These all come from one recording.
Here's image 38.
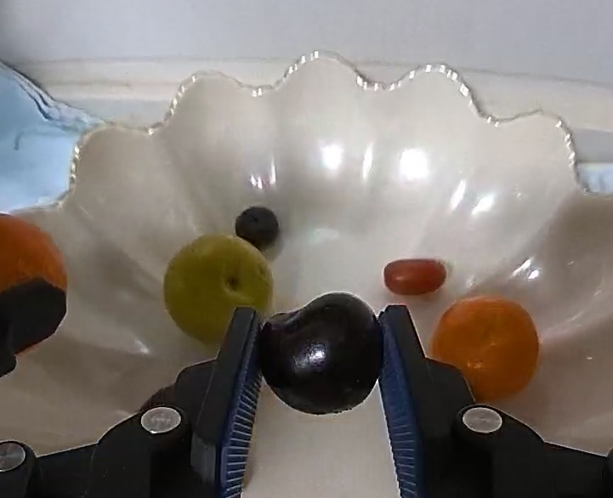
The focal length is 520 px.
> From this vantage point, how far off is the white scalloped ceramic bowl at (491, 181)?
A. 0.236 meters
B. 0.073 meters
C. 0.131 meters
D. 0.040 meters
A. 0.236 meters
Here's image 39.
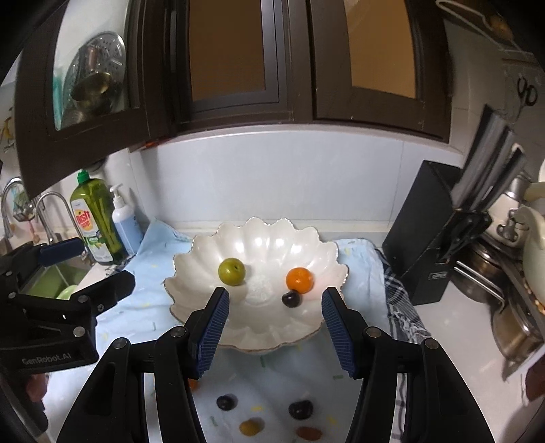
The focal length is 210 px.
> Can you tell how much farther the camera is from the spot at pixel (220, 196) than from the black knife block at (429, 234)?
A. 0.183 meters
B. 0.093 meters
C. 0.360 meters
A. 0.183 meters
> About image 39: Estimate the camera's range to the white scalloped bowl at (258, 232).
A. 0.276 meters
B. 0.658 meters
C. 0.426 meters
C. 0.426 meters
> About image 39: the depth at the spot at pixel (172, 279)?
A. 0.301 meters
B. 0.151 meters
A. 0.301 meters
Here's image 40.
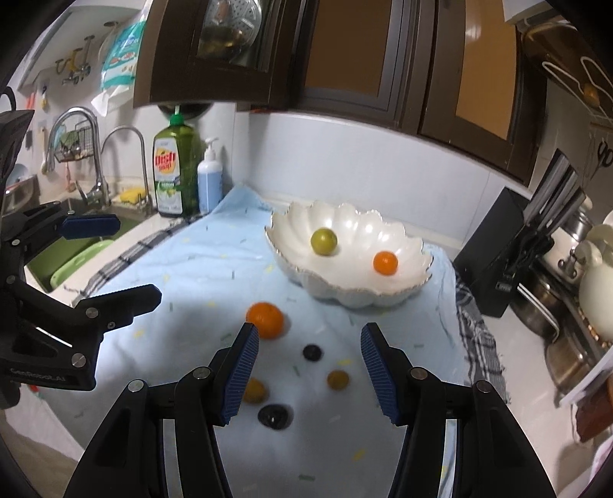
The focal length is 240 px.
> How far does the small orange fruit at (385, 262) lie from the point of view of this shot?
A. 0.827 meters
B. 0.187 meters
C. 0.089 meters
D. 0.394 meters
D. 0.394 meters
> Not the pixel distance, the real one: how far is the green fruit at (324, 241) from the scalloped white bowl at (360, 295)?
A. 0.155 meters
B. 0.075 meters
A. 0.155 meters
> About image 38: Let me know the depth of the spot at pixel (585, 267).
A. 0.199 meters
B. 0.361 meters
A. 0.199 meters
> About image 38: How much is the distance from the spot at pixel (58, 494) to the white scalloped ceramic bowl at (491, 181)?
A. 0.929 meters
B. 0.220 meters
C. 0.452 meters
B. 0.220 meters
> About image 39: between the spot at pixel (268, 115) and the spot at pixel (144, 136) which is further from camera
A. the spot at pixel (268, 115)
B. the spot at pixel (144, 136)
A. the spot at pixel (268, 115)
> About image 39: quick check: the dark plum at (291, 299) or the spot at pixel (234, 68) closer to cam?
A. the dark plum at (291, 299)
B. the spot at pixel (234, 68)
A. the dark plum at (291, 299)
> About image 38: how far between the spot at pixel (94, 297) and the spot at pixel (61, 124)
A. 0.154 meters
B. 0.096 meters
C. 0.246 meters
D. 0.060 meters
A. 0.154 meters
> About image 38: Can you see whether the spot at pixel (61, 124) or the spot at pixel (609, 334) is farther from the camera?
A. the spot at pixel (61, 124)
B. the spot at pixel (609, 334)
A. the spot at pixel (61, 124)
